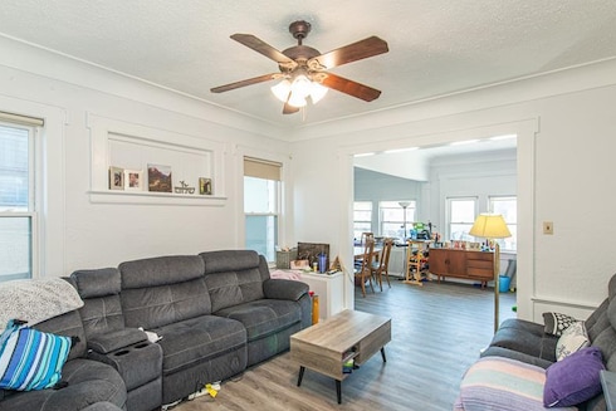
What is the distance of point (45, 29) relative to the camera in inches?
84.9

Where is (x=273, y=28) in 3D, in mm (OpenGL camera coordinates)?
(-239, 1169, -2213)

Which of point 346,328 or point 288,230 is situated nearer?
point 346,328

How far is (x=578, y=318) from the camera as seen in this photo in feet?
10.1

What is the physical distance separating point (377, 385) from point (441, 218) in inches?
227

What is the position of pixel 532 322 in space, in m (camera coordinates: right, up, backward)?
(2.07, -1.09, -3.14)

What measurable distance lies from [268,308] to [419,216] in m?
5.80

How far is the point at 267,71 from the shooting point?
2.87 m

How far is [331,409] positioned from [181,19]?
2880mm

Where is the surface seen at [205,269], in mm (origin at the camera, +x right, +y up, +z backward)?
(-1076, -673, -3328)

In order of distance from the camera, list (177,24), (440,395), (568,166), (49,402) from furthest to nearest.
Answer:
(568,166), (440,395), (177,24), (49,402)

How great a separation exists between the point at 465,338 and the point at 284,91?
3471 millimetres

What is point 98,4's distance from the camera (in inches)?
75.7

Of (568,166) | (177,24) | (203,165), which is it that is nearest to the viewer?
(177,24)

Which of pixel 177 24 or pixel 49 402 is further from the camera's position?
pixel 177 24

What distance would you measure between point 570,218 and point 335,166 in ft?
8.56

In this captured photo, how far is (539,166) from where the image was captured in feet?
10.8

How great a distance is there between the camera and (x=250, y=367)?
9.79 ft

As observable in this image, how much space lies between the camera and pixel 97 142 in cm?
287

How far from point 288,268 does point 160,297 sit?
2067 millimetres

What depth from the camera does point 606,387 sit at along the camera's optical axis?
1.44 meters

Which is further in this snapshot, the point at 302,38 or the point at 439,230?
the point at 439,230

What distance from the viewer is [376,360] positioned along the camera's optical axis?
327cm
